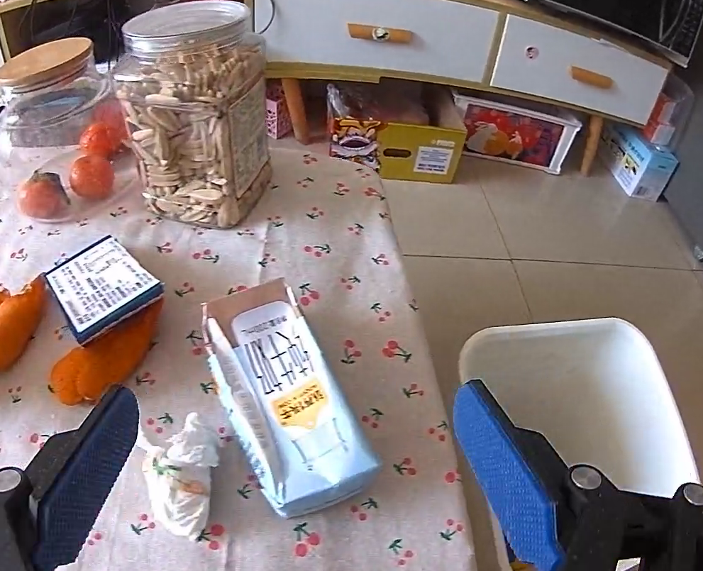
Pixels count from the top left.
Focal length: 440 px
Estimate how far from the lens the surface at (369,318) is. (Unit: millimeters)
Around 282 millimeters.
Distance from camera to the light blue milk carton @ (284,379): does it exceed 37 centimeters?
No
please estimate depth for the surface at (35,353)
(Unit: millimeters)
223 millimeters or so.
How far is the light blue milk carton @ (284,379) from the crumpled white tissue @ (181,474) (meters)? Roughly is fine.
About 0.07 meters apart.
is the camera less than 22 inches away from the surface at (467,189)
No
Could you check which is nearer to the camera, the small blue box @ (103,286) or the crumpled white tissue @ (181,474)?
The crumpled white tissue is in front.
